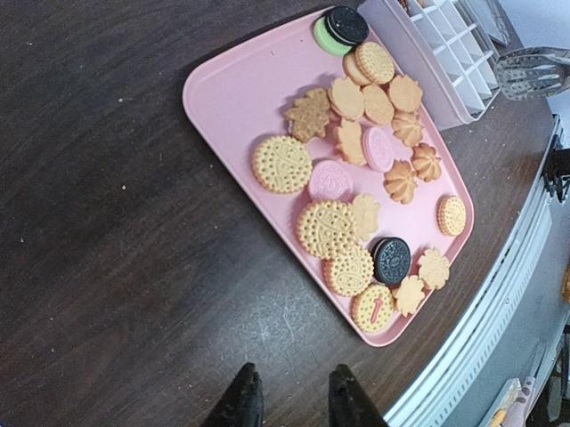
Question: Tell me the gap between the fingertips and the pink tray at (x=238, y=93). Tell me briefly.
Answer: My estimate: 21.0cm.

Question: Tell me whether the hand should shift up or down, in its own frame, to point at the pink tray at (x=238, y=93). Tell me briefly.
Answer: You'd move up.

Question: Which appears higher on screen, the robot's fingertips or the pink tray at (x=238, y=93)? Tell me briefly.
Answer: The pink tray at (x=238, y=93) is higher in the shot.

